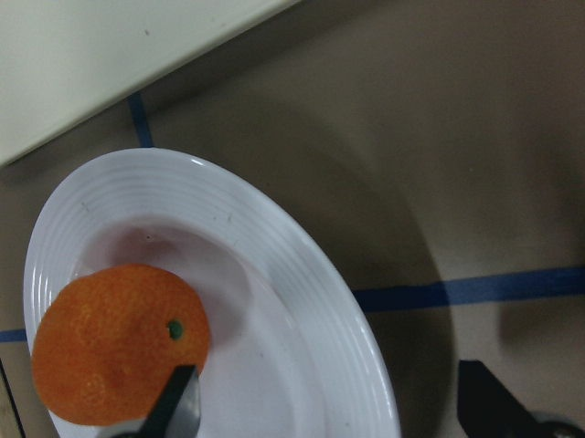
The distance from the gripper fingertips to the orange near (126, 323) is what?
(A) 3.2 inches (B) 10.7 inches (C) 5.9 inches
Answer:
A
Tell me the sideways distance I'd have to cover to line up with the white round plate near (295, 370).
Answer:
Left by 0.4 inches
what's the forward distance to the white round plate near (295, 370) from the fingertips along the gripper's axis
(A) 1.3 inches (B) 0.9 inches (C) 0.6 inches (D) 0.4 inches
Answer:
A
